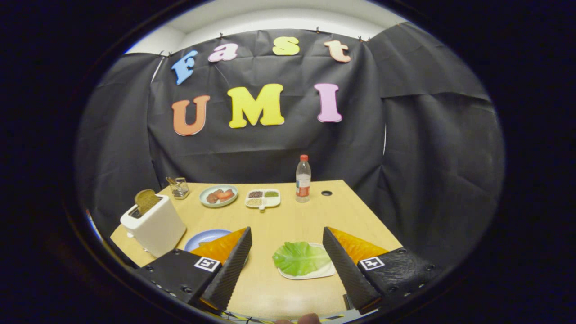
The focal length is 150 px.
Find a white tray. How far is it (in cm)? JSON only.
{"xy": [325, 271], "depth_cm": 23.9}
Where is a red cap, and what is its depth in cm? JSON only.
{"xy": [304, 158], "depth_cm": 57.8}
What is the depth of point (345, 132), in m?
0.913
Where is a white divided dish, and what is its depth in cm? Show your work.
Pixel: (263, 198)
Edge pixels: (244, 200), (281, 198)
Span in the image = √((281 - 244)² + (200 - 198)²) = 37 px
True span ≈ 16.8 cm
Depth = focal length · true span / span in the image = 150 · 16.8 / 37 = 68.1 cm
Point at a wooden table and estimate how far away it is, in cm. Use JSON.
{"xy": [292, 216], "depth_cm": 52.8}
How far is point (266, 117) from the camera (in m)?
0.853
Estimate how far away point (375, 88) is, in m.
0.781
